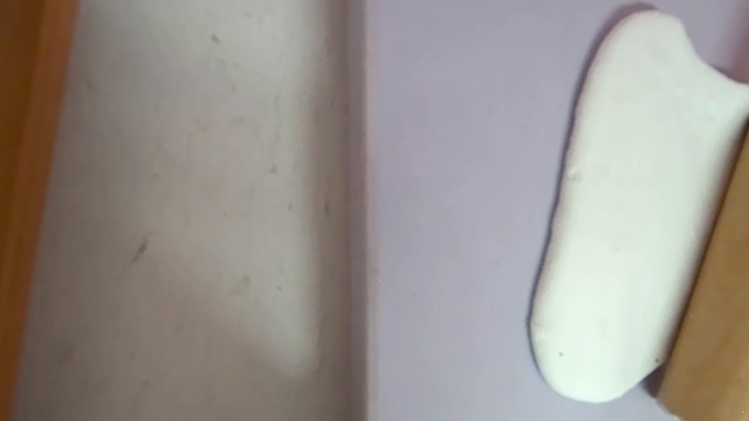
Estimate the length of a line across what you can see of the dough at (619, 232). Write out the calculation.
True size ≈ 9.6 cm
Endpoints: (555, 389), (694, 51)
Apparent size = √((694 − 555)² + (389 − 51)²) = 365 px
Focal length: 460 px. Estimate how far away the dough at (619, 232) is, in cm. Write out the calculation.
Distance = focal length × true size / apparent size = 460 × 9.6 / 365 = 12.1 cm
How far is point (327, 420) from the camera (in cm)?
9.5
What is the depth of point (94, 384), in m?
0.074
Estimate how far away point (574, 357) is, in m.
0.121
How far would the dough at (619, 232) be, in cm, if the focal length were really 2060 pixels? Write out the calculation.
Distance = focal length × true size / apparent size = 2060 × 9.6 / 365 = 54.2 cm
